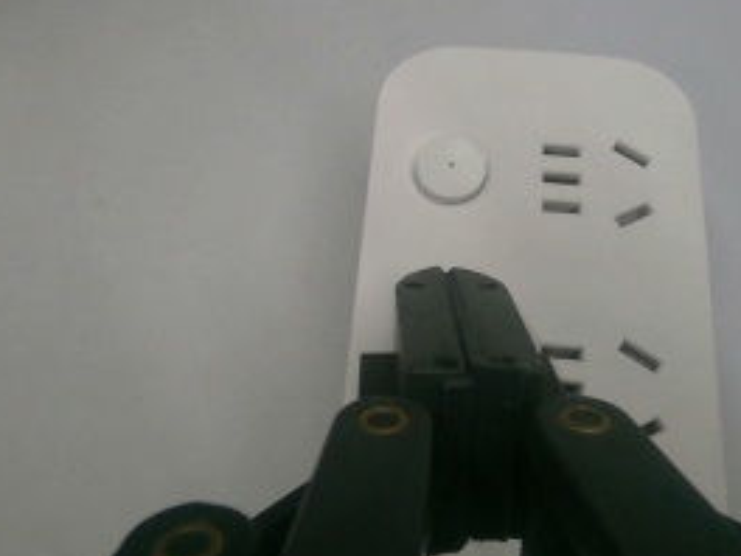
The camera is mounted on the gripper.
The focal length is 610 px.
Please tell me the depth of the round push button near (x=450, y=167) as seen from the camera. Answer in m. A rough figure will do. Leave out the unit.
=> 0.12
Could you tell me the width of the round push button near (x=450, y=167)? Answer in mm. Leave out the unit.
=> 14
